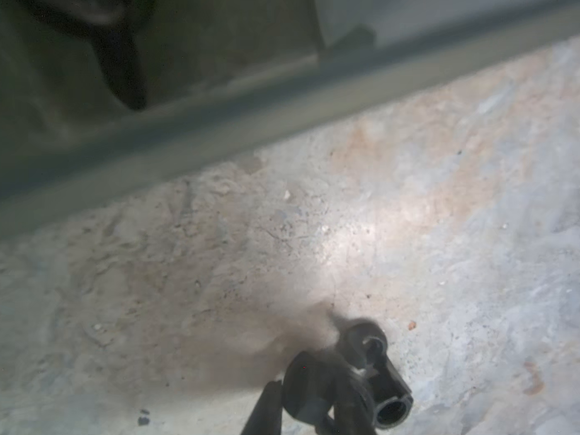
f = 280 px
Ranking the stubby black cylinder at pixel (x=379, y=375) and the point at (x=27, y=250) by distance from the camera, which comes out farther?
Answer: The stubby black cylinder at pixel (x=379, y=375).
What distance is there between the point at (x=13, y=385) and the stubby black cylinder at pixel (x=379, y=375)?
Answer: About 11.5 centimeters.
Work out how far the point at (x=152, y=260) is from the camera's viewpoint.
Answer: About 7.9 centimeters.
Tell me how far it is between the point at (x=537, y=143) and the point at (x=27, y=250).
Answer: About 14.8 centimeters.
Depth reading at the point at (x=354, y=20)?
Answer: About 6.6 centimeters.
